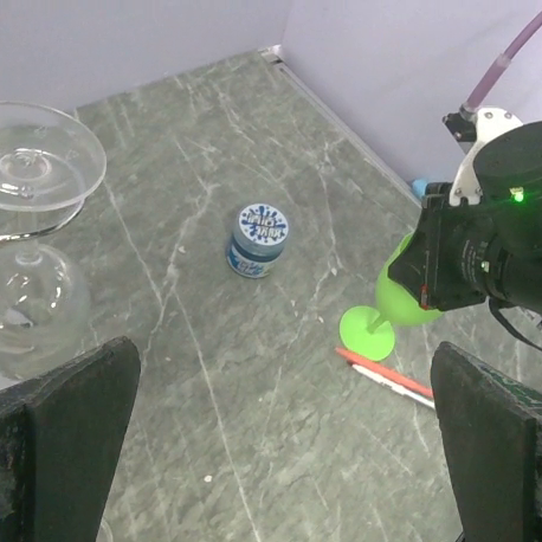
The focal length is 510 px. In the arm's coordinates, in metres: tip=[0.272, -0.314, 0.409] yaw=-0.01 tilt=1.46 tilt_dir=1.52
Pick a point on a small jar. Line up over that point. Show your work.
Small jar: pixel (259, 240)
Spot straight below the gripper: (168, 527)
Error right in the picture ≈ 0.052 m
Error up in the picture ≈ 0.286 m
Picture right, in the arm's axes = (cos(yaw), sin(yaw)) = (cos(-0.01), sin(-0.01)) = (1.000, -0.010)
Picture up, in the arm's axes = (-sin(yaw), cos(yaw)) = (0.010, 1.000)
Move = error right × picture right + error up × picture up = 0.052 × (1.000, -0.010) + 0.286 × (0.010, 1.000) = (0.055, 0.285) m
New position = tip + move = (0.272, -0.314) + (0.055, 0.285) = (0.327, -0.029) m
Distance to move = √(0.055² + 0.285²) = 0.290 m
Lined up before the move (within 0.02 m)? 0.290 ≥ 0.02, so no
